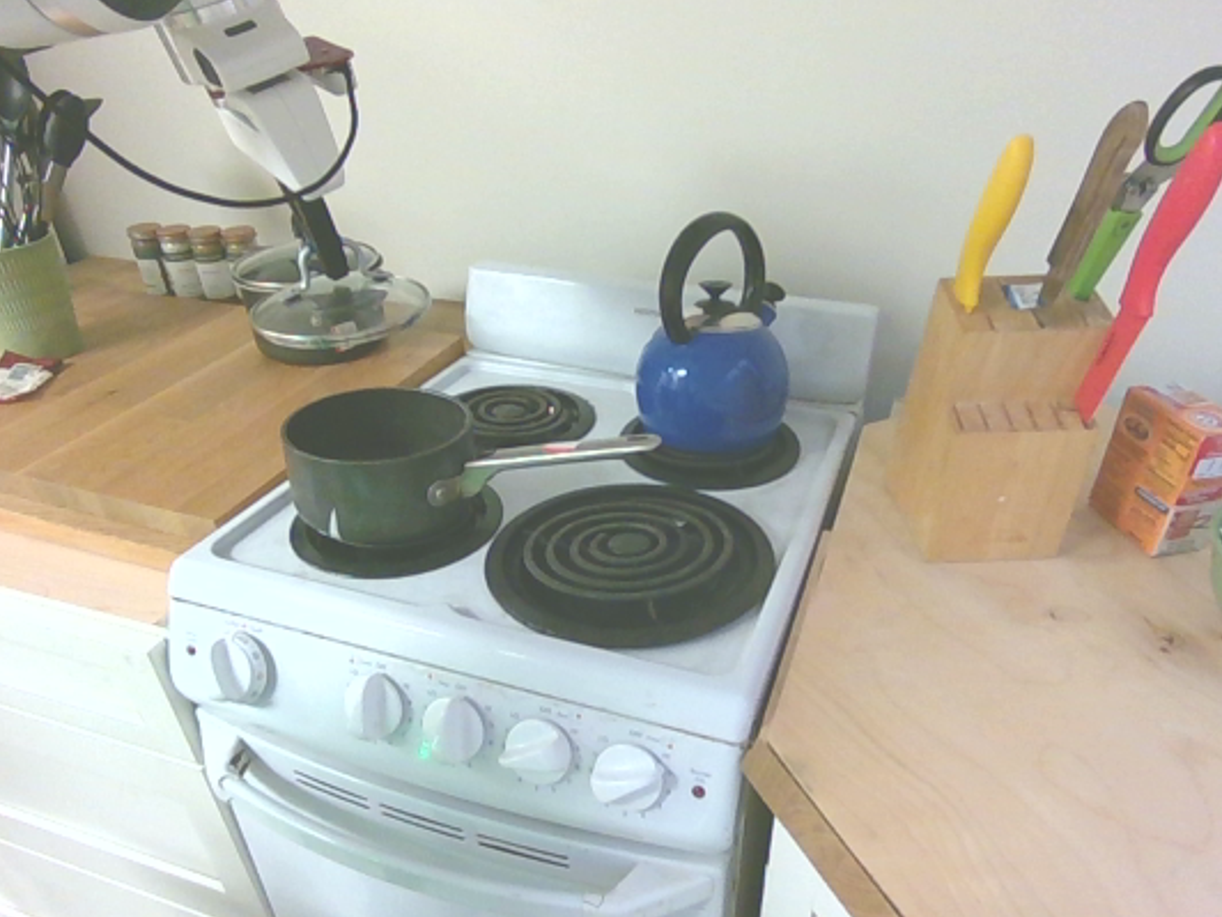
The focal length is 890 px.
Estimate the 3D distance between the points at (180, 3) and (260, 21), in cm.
5.8
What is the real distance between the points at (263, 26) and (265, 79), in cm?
3.3
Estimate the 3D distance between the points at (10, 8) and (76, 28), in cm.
3.4
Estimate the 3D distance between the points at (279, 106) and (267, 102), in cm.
0.7
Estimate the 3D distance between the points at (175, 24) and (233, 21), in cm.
4.0
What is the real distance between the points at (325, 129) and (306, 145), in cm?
1.7
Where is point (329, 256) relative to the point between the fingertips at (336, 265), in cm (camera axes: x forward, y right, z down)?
-1.7, 0.0, -0.3
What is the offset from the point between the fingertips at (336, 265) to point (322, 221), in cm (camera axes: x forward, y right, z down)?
-3.9, 0.1, -2.4
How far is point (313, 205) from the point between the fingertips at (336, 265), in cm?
6.2
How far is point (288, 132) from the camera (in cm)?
61.4
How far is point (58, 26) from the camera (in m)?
0.546
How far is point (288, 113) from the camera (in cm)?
61.0
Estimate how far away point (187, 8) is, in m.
0.597
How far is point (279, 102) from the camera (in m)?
0.605
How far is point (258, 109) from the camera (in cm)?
60.1
